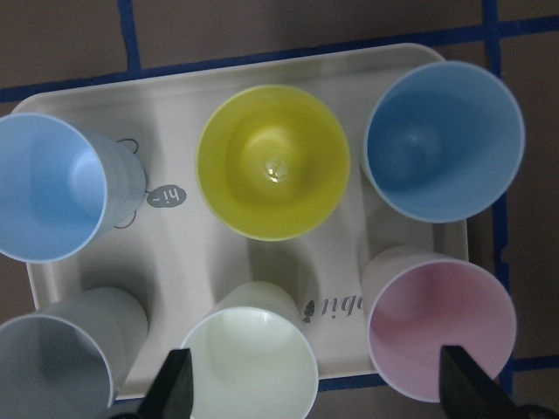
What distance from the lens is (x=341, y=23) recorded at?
0.26 metres

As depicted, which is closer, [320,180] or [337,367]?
[320,180]

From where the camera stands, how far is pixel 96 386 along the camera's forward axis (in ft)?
0.85

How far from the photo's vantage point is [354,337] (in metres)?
0.29

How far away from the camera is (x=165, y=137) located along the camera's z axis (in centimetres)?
27.7

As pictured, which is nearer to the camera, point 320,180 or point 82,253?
point 320,180

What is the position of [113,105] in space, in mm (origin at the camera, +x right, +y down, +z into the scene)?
(-116, -69, 273)

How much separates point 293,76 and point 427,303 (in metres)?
0.18

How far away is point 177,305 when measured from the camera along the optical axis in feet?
0.97

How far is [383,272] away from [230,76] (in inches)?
6.20

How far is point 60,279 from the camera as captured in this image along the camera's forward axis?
0.964ft

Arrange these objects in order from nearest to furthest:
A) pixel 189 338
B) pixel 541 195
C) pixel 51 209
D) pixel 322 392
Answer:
1. pixel 189 338
2. pixel 51 209
3. pixel 541 195
4. pixel 322 392

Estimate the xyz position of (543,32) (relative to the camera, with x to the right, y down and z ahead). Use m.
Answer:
(0.164, -0.113, 0.260)

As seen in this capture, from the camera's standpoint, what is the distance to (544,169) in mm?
275

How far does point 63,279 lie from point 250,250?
13.7 cm

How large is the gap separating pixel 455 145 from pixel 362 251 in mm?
92

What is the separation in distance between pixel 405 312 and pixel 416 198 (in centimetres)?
9.0

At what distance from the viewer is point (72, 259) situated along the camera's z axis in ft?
0.96

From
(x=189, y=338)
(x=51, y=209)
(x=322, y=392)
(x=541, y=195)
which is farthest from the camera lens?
(x=322, y=392)

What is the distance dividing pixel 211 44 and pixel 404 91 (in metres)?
0.13

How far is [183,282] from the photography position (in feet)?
0.96

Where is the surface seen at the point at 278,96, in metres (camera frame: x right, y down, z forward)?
(-0.004, -0.058, 0.211)

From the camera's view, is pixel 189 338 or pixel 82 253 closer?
pixel 189 338
